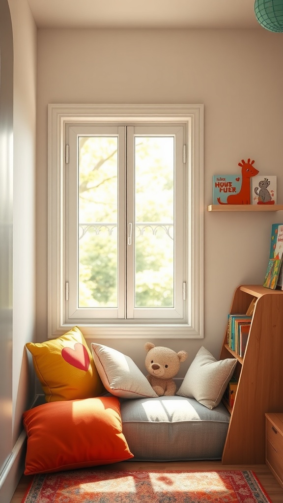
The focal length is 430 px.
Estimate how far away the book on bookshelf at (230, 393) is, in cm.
255.7
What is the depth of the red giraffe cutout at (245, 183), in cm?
282.2
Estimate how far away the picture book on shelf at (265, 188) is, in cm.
283.2
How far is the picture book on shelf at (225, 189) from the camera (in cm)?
284.0
